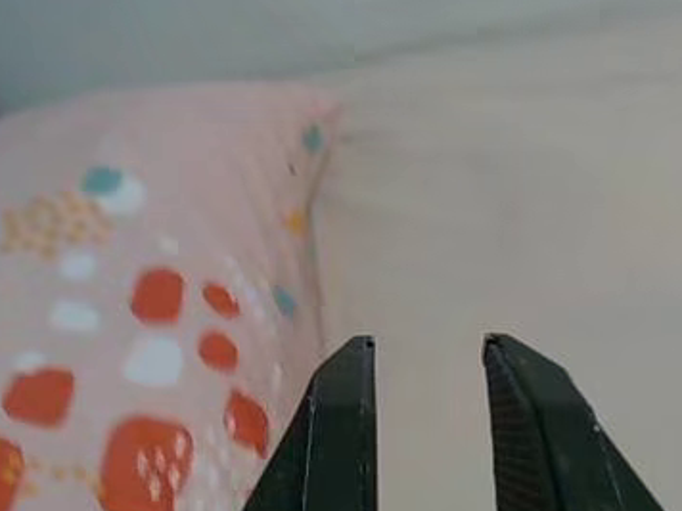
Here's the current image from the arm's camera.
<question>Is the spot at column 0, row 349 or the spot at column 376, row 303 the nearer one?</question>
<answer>The spot at column 0, row 349</answer>
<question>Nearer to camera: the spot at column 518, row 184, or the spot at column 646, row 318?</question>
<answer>The spot at column 646, row 318</answer>
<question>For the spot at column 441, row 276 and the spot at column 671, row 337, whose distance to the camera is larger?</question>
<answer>The spot at column 441, row 276</answer>
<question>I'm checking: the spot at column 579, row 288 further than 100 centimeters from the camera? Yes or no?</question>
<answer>No</answer>
